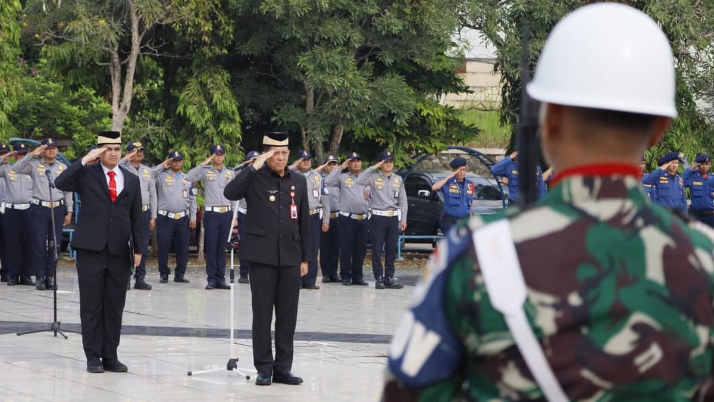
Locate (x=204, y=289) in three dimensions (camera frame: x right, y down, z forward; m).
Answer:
(-2.18, 1.27, 17.81)

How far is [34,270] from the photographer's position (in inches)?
706

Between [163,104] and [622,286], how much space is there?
22.5 metres

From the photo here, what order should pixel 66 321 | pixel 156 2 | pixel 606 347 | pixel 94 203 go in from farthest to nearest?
pixel 156 2
pixel 66 321
pixel 94 203
pixel 606 347

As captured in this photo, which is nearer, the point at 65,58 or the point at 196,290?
the point at 196,290

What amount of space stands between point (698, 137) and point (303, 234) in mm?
17046

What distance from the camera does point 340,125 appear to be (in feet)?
75.8

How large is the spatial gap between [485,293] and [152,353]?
946cm

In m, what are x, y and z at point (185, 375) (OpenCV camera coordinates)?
(-1.37, 1.39, 9.95)

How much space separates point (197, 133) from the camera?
22.9 meters

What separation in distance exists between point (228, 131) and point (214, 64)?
1.36 metres

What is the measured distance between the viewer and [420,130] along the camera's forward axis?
2444 centimetres

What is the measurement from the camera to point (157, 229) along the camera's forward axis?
1925 centimetres

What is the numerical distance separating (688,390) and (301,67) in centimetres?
2040

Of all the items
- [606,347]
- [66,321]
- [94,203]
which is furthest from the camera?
[66,321]

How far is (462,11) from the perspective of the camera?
24.1 metres

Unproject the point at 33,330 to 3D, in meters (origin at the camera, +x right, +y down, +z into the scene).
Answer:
(-3.21, 1.28, 12.30)

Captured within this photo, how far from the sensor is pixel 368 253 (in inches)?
1024

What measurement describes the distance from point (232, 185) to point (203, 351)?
7.07 feet

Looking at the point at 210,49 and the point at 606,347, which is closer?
the point at 606,347

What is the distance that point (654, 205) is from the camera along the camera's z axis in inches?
87.0

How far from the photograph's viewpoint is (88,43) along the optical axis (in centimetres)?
2161

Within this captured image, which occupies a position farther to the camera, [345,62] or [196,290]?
[345,62]
